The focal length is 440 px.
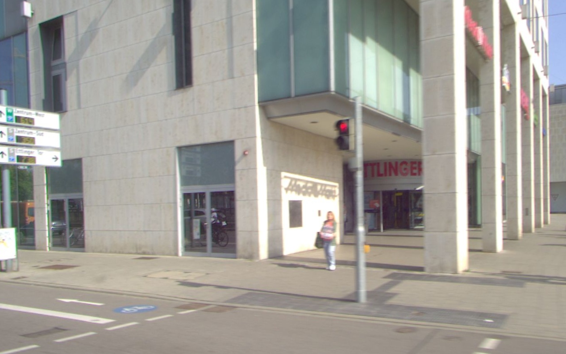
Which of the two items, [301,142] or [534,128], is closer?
[301,142]

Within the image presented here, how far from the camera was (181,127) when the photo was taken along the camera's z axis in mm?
15139

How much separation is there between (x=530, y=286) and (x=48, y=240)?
60.0ft

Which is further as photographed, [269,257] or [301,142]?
[301,142]

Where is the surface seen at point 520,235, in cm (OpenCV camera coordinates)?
(1062, 251, 1869)

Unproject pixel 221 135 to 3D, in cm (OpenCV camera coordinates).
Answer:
(-191, -126, 1418)

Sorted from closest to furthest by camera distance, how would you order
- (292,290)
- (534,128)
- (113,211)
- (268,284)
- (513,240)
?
(292,290), (268,284), (113,211), (513,240), (534,128)

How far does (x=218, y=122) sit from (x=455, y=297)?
9135 millimetres

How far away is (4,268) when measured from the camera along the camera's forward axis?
14.7 meters

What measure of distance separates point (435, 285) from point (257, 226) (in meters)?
6.00

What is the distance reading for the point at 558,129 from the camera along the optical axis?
55.8 meters

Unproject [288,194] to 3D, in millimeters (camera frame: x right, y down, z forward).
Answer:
(195, 567, 14808)

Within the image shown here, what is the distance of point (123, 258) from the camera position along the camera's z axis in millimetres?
15400

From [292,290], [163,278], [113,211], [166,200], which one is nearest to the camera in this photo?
[292,290]

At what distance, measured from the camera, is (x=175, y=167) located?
15188 mm

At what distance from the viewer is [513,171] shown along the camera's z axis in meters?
18.5

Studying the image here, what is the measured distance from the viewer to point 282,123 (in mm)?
14300

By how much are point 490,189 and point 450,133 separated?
5251 mm

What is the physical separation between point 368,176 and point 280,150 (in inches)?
499

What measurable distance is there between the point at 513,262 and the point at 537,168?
17.5 metres

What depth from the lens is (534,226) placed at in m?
26.5

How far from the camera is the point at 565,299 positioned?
286 inches

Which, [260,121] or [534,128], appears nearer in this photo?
[260,121]
